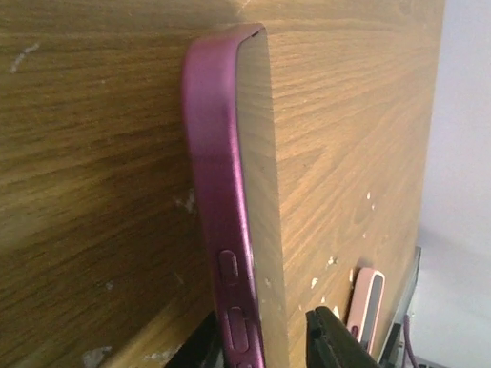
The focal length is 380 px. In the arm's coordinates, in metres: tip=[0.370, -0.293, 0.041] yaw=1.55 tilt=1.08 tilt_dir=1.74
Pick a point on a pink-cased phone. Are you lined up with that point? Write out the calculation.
Pink-cased phone: at (211, 59)
Where the gripper would land if lowered straight down: (187, 303)
Offset right in the picture ≈ -0.019 m (measured parallel to the ground, though from here the point appears right of the landing spot)
Offset up in the picture ≈ 0.064 m
Picture right, in the arm's axes = (cos(yaw), sin(yaw)) = (cos(1.55), sin(1.55)) = (0.021, 1.000)
Picture up, in the arm's axes = (-sin(yaw), cos(yaw)) = (-1.000, 0.021)
Move = offset right · picture right + offset up · picture up = -0.019 · (0.021, 1.000) + 0.064 · (-1.000, 0.021) = (-0.064, -0.018) m
Target = tip + move = (0.370, -0.293) + (-0.064, -0.018) = (0.306, -0.311) m
Length of the move = √((-0.064)² + (-0.018)²) = 0.066 m
Lined up (within 0.02 m)? 0.066 ≥ 0.02, so no
